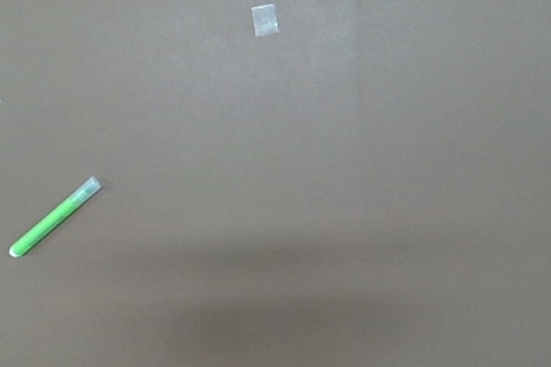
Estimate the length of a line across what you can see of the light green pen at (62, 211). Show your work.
Physical span ≈ 13.5 cm
Opposite edges: (12, 255), (99, 180)
Span in pixels = √((99 − 12)² + (255 − 180)²) = 115 px
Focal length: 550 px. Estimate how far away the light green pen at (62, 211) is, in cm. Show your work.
Depth = focal length × physical span / span in pixels = 550 × 13.5 / 115 = 64.6 cm
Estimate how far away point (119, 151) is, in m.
0.59
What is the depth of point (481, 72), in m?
0.55
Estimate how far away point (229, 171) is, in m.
0.59
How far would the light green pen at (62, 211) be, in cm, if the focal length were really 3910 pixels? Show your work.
Depth = focal length × physical span / span in pixels = 3910 × 13.5 / 115 = 459.0 cm
